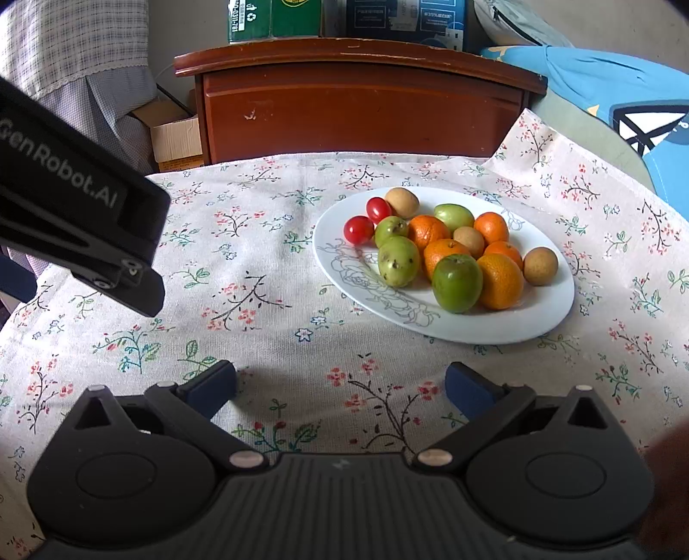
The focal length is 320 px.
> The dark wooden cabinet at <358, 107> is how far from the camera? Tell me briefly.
I'd say 360 millimetres.
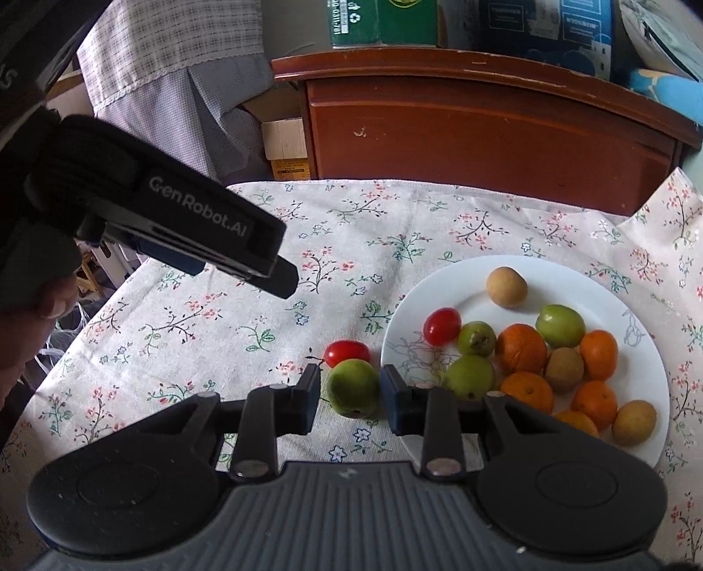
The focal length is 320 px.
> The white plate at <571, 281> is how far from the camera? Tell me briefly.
I'd say 220 millimetres.
